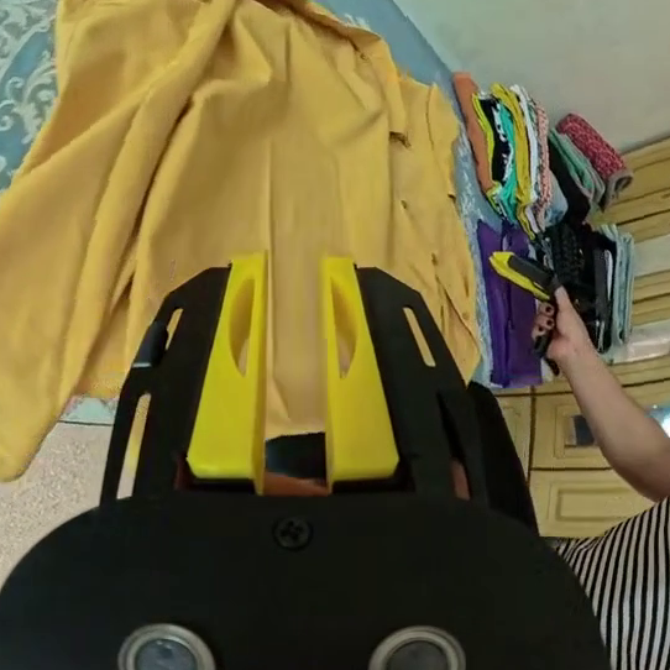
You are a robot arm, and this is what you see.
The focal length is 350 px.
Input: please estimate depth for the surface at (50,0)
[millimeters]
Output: 142mm
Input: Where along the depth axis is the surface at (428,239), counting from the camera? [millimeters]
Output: 531mm
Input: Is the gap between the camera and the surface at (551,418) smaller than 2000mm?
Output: yes
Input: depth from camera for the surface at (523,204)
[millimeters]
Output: 810mm
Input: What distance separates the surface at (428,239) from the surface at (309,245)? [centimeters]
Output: 27cm
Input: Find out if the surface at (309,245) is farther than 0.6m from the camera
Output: no
